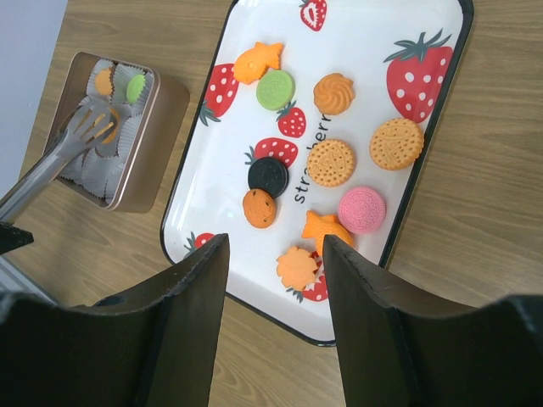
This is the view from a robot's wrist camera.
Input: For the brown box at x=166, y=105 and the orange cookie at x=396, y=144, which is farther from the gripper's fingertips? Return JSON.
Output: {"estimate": "brown box"}
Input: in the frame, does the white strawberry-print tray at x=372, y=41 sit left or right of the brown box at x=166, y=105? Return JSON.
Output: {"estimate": "right"}
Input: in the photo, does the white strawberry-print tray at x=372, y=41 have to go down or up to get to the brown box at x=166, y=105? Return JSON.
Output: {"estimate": "down"}
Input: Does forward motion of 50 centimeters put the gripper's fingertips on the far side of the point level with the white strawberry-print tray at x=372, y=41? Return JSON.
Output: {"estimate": true}
